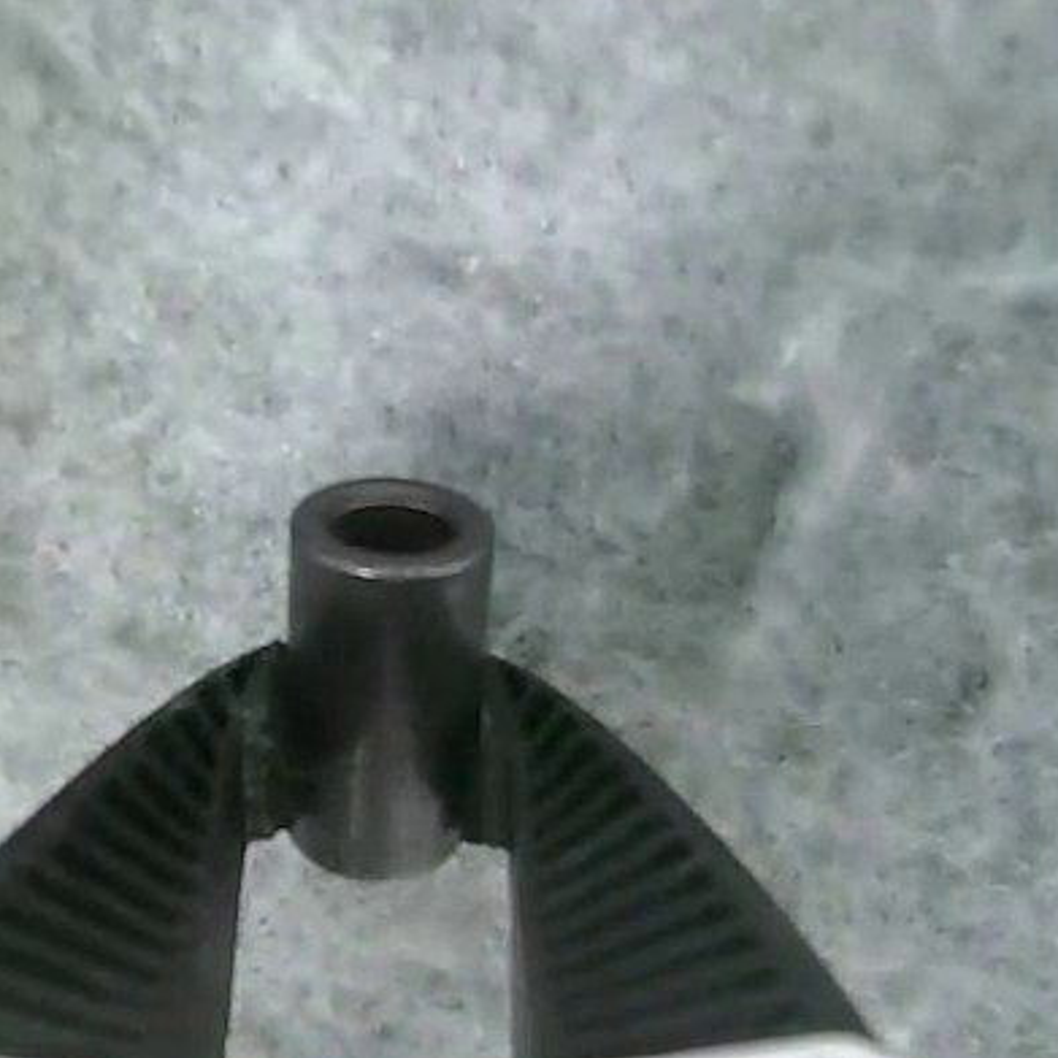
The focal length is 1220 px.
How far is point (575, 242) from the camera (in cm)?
13.5
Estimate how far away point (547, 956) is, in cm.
9.1
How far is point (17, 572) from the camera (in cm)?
13.6
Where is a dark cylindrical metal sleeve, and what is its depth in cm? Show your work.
Location: (391, 591)
Endpoints: (387, 479), (390, 877)
Apparent span = sqrt((390 - 387)^2 + (877 - 479)^2) = 398 px
True span: about 3.9 cm
Distance from the camera = focal length * true span / apparent span = 1220 * 3.9 / 398 = 12.0 cm
